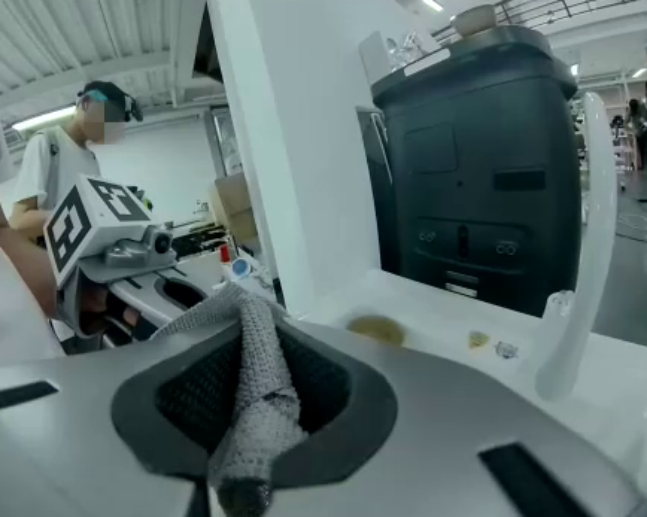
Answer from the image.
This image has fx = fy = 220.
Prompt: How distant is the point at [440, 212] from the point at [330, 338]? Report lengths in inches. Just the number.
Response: 25.6

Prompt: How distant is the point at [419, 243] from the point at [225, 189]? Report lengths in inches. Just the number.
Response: 48.6

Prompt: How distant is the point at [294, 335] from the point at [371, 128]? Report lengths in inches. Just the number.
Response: 43.7

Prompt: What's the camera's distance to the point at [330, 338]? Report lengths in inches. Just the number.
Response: 3.6

